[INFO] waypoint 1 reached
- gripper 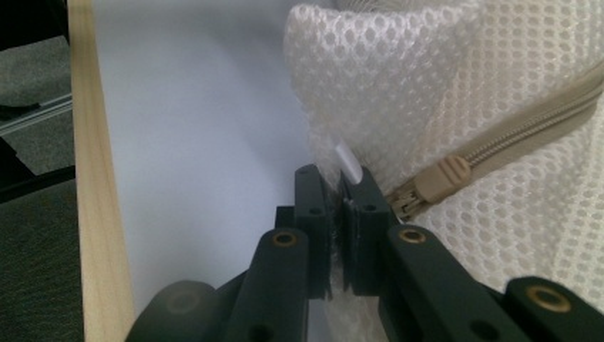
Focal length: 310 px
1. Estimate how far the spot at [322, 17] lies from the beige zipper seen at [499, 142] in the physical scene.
The distance is about 3.2 inches.
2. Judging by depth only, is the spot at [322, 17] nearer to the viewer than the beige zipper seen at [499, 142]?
yep
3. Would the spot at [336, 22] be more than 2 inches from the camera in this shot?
yep
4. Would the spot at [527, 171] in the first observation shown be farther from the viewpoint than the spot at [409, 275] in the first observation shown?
yep
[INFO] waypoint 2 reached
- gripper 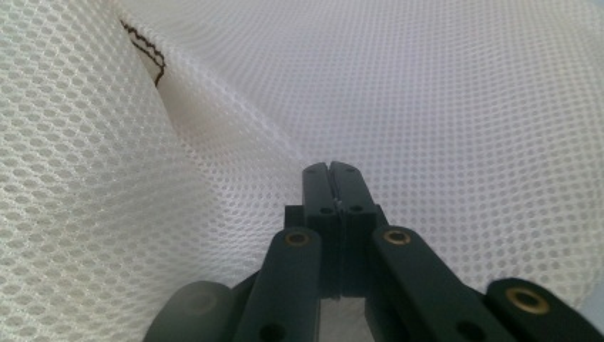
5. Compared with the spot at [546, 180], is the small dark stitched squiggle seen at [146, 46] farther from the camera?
yep
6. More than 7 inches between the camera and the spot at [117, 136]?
nope
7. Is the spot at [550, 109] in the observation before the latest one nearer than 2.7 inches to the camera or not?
nope
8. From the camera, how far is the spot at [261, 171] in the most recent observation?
It's about 5.5 inches away.
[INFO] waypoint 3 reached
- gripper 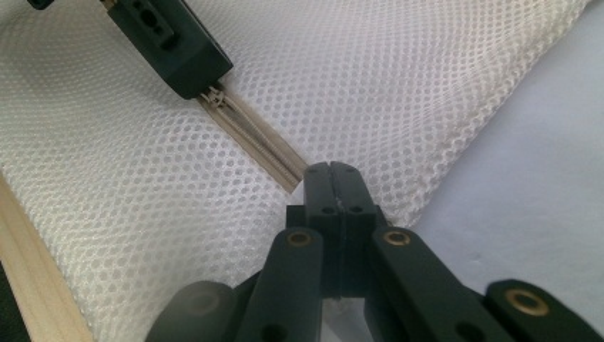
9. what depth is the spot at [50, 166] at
Around 4.3 inches.
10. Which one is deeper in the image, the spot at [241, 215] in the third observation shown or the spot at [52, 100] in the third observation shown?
The spot at [52, 100] in the third observation shown, I'd say.
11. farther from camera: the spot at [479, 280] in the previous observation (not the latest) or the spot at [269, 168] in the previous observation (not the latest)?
The spot at [269, 168] in the previous observation (not the latest) is farther.
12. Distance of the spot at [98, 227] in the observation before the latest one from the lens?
It's about 3.5 inches away.
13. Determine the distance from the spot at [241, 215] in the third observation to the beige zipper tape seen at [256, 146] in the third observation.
About 1.0 inches apart.
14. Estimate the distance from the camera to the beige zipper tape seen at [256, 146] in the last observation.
The beige zipper tape seen at [256, 146] in the last observation sits about 4.2 inches away.
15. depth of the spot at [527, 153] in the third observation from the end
It's roughly 4.7 inches from the lens.
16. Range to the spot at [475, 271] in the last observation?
About 4.0 inches.
